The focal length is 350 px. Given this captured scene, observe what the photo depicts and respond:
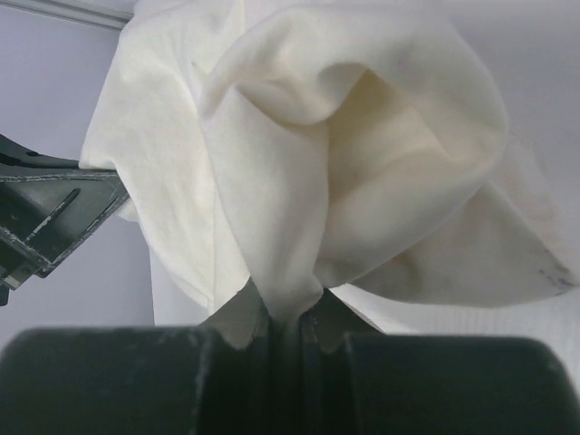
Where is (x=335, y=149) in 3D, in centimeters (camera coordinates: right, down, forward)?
(1.6, -2.6, 12.7)

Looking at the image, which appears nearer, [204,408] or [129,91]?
[204,408]

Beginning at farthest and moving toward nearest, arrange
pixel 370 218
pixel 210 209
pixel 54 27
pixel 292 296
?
pixel 54 27 → pixel 210 209 → pixel 370 218 → pixel 292 296

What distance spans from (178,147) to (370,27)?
0.453ft

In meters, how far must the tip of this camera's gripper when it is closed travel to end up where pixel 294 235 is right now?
0.052

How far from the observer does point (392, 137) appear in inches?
4.63

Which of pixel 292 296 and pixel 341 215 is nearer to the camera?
pixel 292 296

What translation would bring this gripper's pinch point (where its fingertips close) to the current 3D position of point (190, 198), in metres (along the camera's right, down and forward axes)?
(-0.056, -0.031, 0.051)

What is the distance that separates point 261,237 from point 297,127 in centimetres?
3.7

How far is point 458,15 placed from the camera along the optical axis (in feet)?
0.737

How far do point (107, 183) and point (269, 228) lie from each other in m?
0.168

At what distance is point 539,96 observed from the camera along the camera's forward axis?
7.75 inches

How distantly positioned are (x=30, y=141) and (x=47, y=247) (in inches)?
22.15

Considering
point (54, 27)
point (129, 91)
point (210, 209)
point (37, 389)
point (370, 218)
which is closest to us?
point (37, 389)

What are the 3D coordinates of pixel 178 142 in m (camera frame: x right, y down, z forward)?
(-0.064, -0.045, 0.200)

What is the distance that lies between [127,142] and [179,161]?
0.122 feet

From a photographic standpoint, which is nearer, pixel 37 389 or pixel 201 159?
pixel 37 389

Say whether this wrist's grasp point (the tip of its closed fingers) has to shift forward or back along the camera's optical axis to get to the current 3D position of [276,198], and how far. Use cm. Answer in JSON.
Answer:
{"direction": "back", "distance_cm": 5.0}

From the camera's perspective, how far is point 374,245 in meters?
0.116

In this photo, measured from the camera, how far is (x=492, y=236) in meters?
0.175

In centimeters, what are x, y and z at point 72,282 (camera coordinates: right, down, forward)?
(-45.4, 12.5, 72.8)

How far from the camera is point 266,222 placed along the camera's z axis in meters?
0.098

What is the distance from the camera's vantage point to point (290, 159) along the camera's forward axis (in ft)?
0.342

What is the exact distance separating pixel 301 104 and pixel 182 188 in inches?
4.64

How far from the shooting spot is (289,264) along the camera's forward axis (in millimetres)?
96

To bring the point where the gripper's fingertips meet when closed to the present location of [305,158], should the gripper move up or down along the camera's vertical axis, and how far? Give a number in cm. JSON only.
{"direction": "up", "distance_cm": 3.7}

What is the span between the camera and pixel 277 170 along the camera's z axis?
10.2cm
